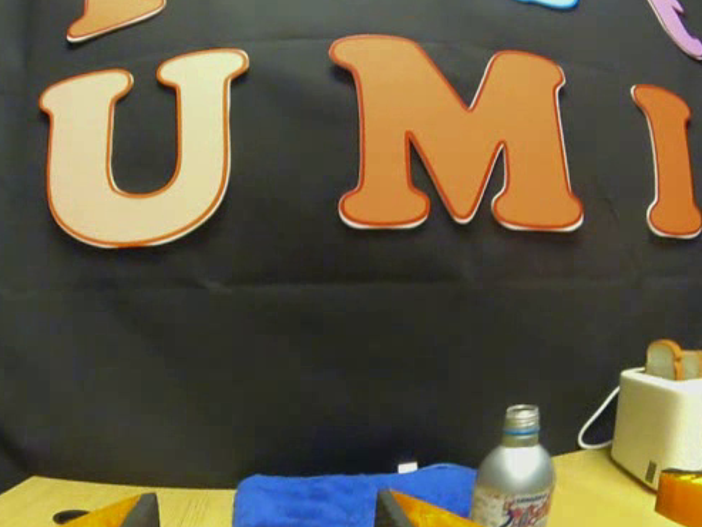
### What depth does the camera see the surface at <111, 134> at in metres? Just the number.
0.568

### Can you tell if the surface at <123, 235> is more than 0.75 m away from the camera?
no

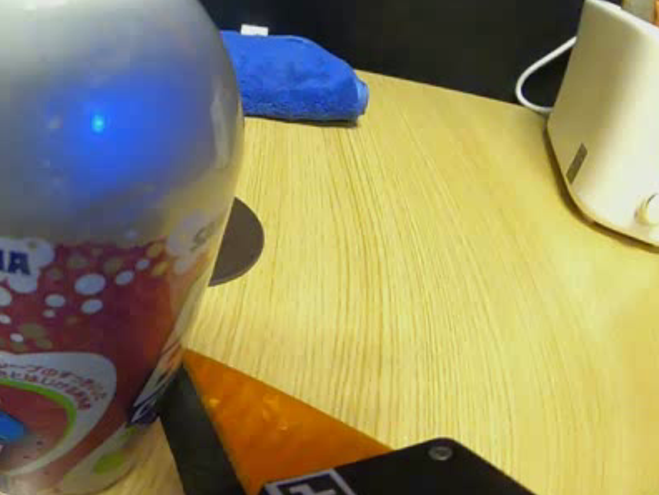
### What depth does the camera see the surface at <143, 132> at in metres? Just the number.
0.067

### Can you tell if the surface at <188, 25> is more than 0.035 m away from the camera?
yes

